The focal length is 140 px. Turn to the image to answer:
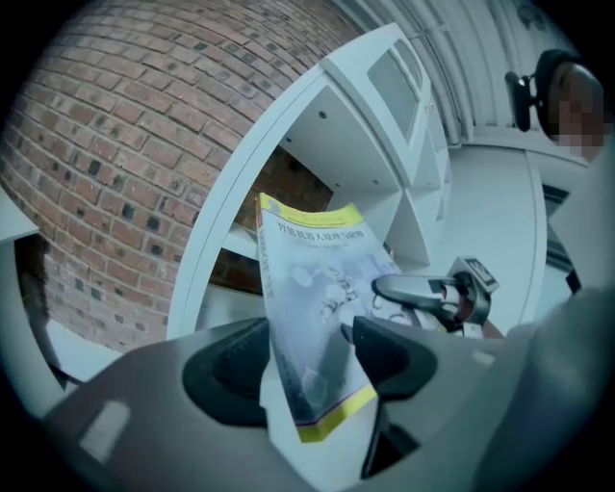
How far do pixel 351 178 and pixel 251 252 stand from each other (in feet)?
1.032

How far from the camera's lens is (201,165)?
0.311 m

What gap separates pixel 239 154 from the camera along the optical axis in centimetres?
11.6

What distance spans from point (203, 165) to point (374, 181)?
44.4cm

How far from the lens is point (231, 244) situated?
13.5 cm

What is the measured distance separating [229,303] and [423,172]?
91.9 cm

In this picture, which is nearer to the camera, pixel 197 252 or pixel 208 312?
pixel 197 252

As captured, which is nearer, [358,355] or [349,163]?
[358,355]

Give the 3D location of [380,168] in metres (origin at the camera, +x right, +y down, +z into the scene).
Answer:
(0.147, -0.158, 0.253)

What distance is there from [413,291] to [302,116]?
318mm

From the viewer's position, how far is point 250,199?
40.8 centimetres

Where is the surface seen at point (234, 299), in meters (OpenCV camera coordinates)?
(-0.209, 0.154, 0.377)

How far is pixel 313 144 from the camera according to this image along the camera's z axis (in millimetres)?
280

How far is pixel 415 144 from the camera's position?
0.257 meters

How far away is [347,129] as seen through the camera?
0.202m

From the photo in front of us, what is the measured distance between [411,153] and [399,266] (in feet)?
2.570

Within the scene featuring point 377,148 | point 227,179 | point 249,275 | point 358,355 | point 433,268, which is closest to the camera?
point 358,355

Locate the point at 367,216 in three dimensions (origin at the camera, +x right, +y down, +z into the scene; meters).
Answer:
(0.144, -0.072, 0.332)

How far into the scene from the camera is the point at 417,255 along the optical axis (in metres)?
0.676

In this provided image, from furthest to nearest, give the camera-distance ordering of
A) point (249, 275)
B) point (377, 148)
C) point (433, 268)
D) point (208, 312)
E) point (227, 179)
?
point (433, 268)
point (249, 275)
point (208, 312)
point (377, 148)
point (227, 179)

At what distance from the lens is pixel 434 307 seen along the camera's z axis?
128 millimetres
